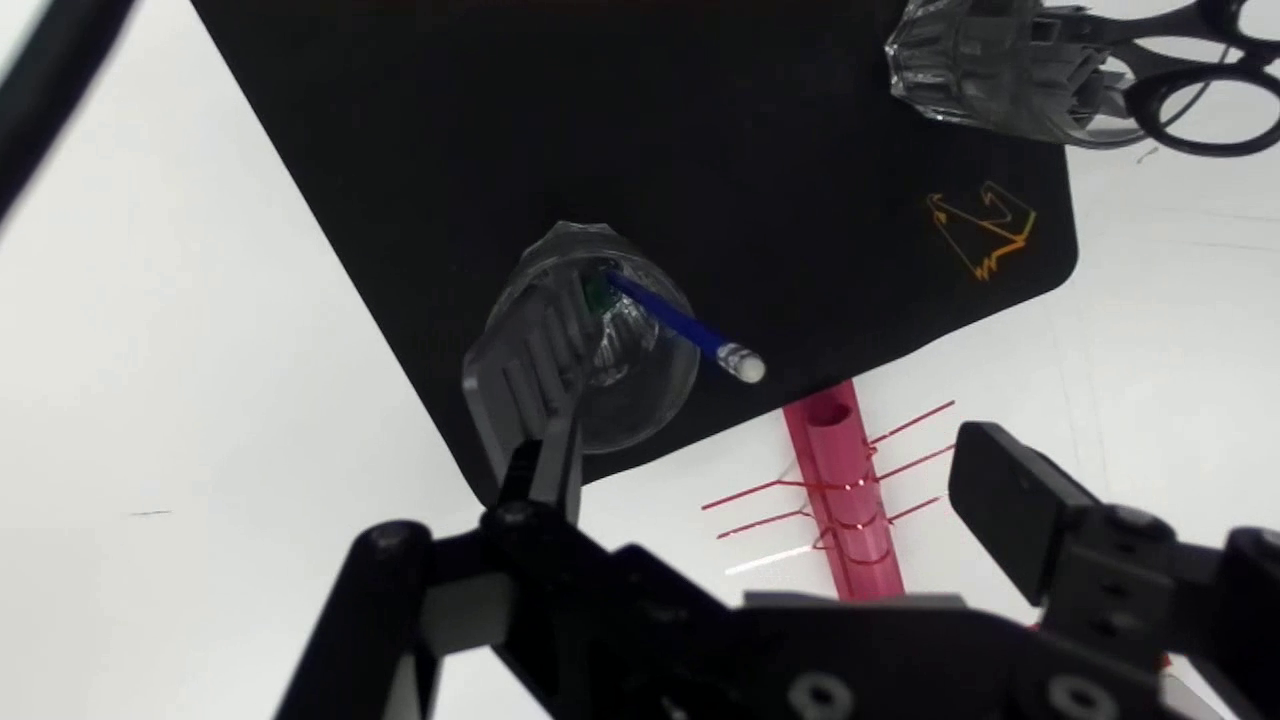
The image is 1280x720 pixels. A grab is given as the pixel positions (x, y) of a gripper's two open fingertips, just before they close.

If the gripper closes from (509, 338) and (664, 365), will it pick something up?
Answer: No

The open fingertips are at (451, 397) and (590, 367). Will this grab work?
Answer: Yes

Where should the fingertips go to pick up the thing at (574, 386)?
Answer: [[547, 423], [695, 256]]

